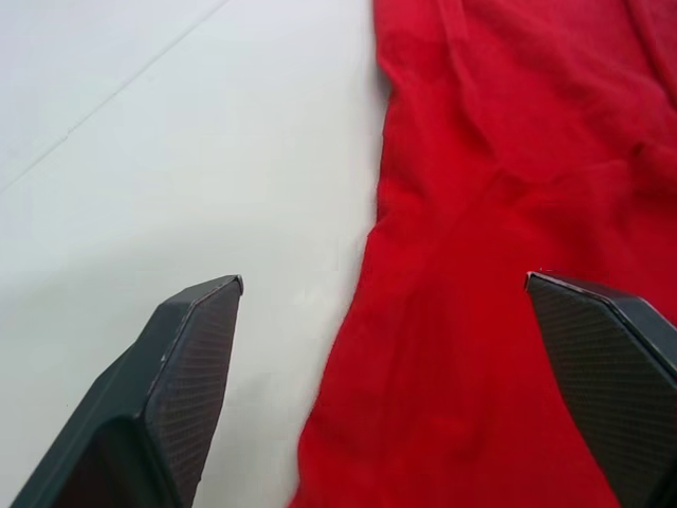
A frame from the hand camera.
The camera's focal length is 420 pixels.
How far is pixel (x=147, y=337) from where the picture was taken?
~6.6 centimetres
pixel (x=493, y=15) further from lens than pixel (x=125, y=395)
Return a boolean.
True
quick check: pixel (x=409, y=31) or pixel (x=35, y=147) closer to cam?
Pixel (x=35, y=147)
